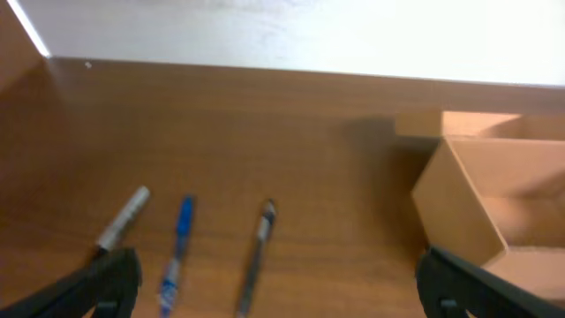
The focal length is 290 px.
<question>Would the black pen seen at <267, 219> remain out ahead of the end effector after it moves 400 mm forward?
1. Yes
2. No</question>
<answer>2</answer>
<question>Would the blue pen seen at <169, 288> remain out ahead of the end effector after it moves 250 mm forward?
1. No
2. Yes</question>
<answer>1</answer>
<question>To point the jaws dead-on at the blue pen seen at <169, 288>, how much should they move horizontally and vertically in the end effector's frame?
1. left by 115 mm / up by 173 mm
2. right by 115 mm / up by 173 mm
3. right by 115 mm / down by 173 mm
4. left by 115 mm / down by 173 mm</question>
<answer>4</answer>
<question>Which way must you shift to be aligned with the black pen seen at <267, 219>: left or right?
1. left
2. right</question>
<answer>1</answer>
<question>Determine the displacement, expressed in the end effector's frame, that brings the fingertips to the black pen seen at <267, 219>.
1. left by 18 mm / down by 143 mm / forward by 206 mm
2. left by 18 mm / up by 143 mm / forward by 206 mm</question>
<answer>1</answer>
